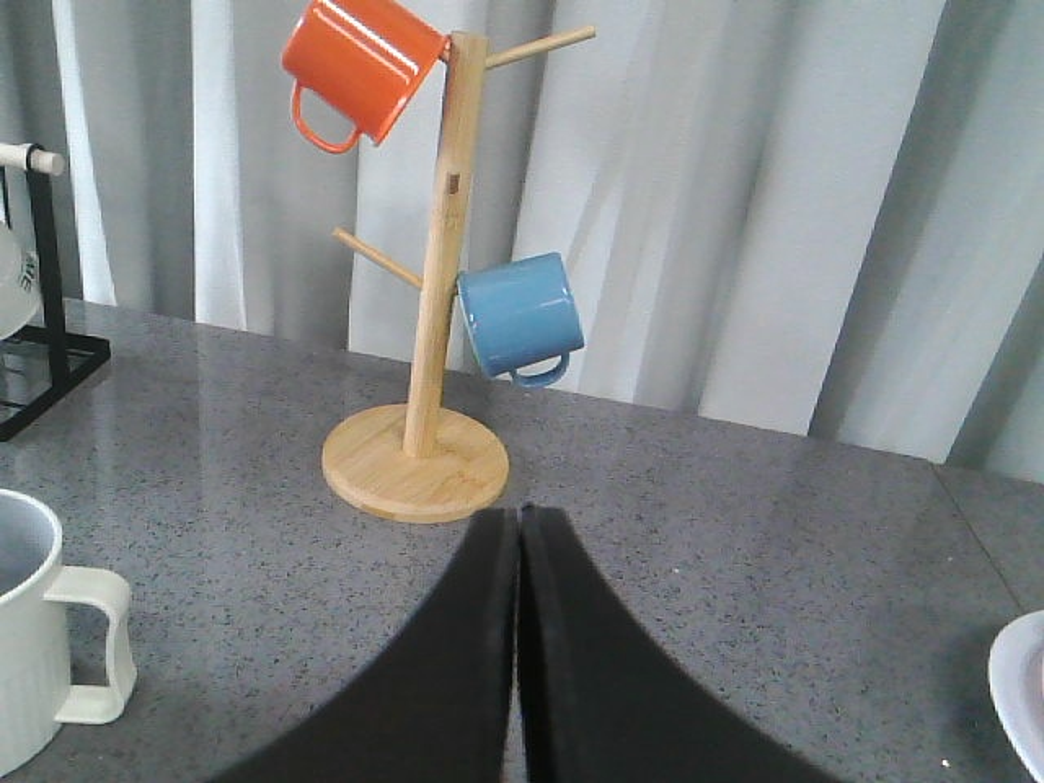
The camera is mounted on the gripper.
1. How far from the camera would you say the cup near <519, 309> is, in cm?
Approx. 48.9 centimeters
2. In the real world, how wide is the cup near <519, 309>, in cm?
Approx. 6.7 centimeters
3. Which sits closer to the camera, the orange mug near <364, 56> or the wooden mug tree near <415, 460>, in this frame?
The orange mug
